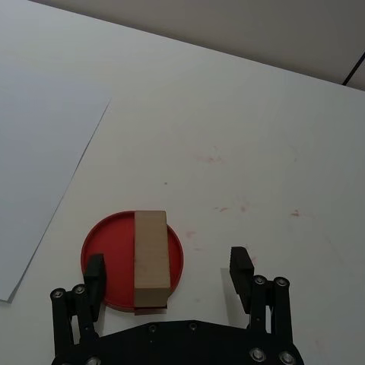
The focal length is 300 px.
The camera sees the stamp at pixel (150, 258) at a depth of 7 in.
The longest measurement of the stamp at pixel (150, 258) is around 2 in.
